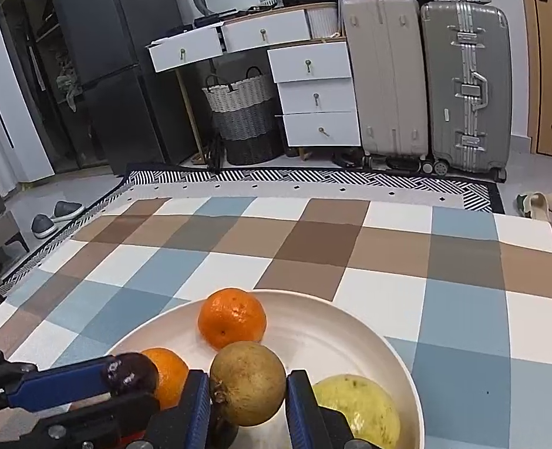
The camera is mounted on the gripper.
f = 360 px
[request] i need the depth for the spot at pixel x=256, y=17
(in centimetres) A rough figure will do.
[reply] Close to 181 centimetres.
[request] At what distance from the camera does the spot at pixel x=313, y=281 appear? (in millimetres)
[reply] Close to 337 millimetres.
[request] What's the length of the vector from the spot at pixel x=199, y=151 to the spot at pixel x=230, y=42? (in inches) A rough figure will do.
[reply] My estimate is 36 inches.
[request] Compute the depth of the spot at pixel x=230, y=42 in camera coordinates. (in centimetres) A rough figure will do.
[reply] 195 centimetres, roughly.
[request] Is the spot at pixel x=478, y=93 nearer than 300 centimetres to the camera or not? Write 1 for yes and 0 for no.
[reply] 1
